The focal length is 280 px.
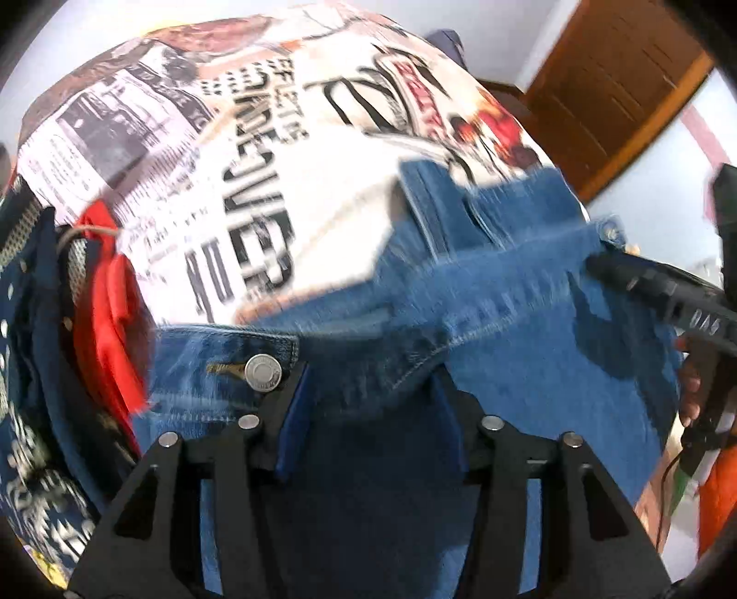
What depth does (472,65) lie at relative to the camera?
1.17 metres

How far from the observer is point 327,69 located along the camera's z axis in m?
0.23

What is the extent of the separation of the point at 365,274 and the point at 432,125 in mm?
233

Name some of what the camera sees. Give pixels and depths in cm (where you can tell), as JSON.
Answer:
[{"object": "navy patterned garment", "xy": [27, 368]}, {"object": "red garment", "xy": [106, 322]}, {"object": "newspaper-print bedspread", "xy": [258, 184], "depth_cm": 16.8}, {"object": "wooden door", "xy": [612, 83]}]

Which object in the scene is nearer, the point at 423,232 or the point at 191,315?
the point at 423,232

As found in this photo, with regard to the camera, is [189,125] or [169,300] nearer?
[169,300]

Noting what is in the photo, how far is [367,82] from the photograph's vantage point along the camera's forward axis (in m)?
0.24

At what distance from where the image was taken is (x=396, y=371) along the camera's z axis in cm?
11.9

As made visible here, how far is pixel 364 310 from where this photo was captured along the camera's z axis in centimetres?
14.0

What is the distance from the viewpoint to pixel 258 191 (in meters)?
0.17

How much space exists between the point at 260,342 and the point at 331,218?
84mm

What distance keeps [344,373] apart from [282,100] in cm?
26.1

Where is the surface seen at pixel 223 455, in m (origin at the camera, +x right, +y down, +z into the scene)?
(-0.039, 0.043, 0.060)

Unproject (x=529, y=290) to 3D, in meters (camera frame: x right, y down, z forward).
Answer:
(0.087, -0.004, 0.136)

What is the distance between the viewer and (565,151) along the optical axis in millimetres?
1318

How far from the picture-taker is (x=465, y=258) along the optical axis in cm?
13.3

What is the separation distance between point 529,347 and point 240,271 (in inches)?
6.88

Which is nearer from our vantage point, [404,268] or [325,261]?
[404,268]
